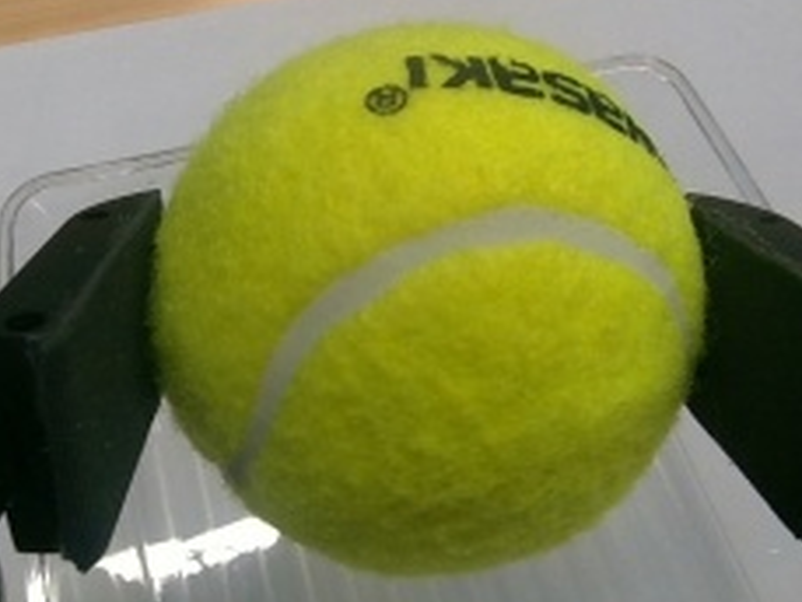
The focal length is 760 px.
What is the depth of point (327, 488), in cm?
7.0
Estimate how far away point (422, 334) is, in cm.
6.2
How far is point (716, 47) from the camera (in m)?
0.288
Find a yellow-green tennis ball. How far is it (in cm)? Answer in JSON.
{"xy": [429, 288], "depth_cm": 6.1}
